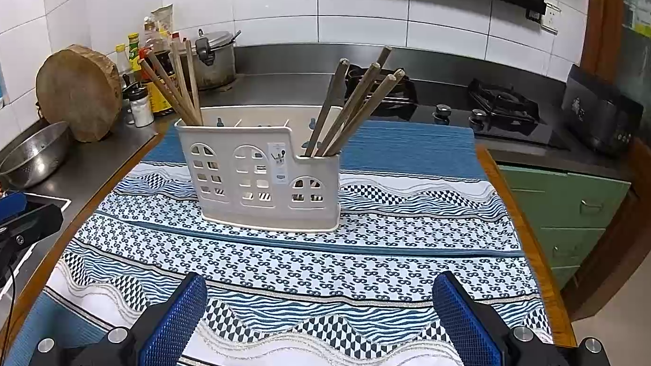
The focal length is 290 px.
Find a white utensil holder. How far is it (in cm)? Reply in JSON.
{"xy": [251, 174], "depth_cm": 31.9}
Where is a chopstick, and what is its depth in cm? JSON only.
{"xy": [393, 79], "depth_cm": 20.2}
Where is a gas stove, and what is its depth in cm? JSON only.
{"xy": [497, 112], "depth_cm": 73.2}
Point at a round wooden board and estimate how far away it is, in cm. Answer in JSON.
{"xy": [78, 85], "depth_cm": 55.0}
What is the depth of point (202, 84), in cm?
88.9
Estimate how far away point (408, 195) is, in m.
0.417
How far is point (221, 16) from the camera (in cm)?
93.0
